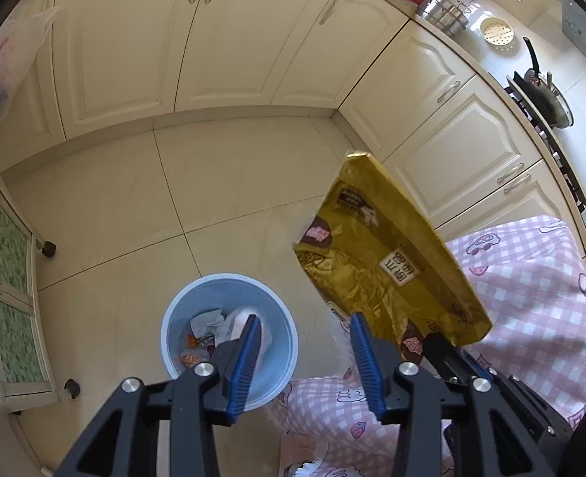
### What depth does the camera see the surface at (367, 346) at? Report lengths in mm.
91

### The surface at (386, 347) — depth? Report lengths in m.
0.088

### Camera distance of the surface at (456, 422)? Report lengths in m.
0.056

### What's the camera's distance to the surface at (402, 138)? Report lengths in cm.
101.9

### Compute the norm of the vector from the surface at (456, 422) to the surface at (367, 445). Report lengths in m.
0.262

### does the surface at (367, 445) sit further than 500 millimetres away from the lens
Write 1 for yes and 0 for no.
0

